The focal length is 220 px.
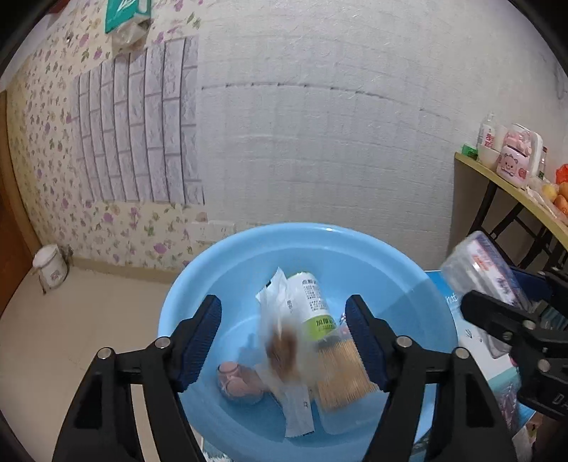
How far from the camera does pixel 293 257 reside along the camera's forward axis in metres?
0.269

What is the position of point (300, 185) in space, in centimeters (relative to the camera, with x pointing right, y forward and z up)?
(5.4, 69.2, 18.1)

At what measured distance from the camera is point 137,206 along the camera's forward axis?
0.742m

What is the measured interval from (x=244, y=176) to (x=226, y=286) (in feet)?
1.710

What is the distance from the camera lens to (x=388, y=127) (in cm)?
55.7

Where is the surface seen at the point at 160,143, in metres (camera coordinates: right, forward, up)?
(-0.415, 0.597, 0.330)

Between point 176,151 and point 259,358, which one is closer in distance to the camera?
point 259,358

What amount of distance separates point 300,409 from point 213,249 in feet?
0.562

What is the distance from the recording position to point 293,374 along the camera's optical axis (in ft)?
0.514

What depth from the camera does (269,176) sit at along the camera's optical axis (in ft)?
2.214

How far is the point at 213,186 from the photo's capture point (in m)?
0.698

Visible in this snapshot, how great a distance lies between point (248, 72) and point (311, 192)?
43.4cm

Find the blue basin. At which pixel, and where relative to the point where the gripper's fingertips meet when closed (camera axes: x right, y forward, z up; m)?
(249, 255), offset (-0.039, 0.117, 0.018)

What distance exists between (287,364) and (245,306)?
101mm

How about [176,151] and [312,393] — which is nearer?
[312,393]

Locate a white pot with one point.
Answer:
(50, 265)

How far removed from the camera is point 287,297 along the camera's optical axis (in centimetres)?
23.1

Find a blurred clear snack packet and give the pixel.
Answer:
[280,352]

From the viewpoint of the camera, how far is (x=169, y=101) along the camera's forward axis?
0.515 metres

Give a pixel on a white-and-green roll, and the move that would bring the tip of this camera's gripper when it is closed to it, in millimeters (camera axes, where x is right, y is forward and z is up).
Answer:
(314, 302), offset (33, 92, -30)

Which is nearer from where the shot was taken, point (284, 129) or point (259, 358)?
point (259, 358)
